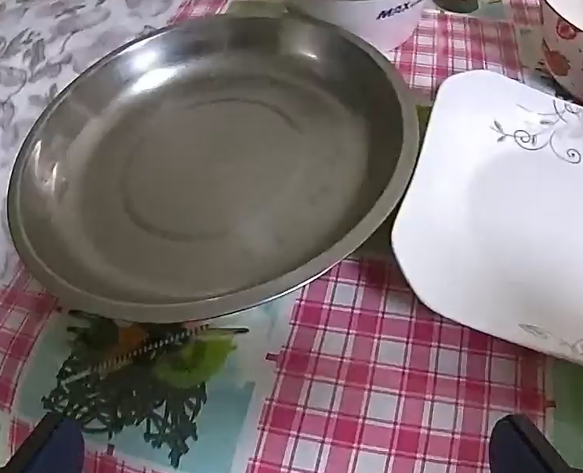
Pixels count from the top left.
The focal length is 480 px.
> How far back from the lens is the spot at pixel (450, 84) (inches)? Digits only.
10.2
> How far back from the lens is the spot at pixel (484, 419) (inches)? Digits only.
7.1
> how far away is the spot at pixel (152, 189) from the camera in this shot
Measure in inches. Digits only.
10.8
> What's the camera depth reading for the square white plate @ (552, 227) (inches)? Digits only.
9.0
